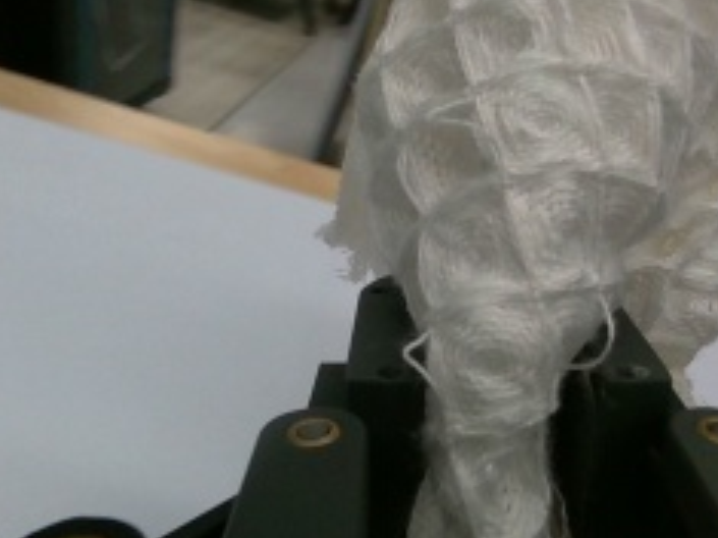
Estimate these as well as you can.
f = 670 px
measured depth of the spot at (77,398) (millimetres) = 256
estimated depth of the spot at (270,47) (millimetres) = 2960
the spot at (65,441) depth (from camera) (millimetres) = 239
the spot at (478,499) vs the spot at (111,178) closest = spot at (478,499)
the spot at (410,524) distance from viewpoint (millimetres) = 80
the spot at (536,502) depth from viewpoint (millimetres) = 74
3D dist the spot at (65,441) to the spot at (536,502) (millimetres) = 207
